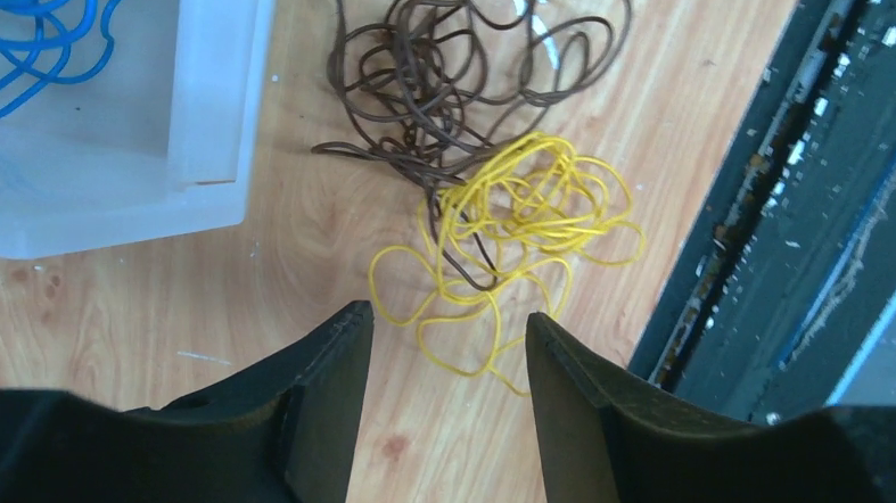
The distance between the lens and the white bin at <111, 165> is 15 centimeters.
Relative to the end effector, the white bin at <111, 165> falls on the left.
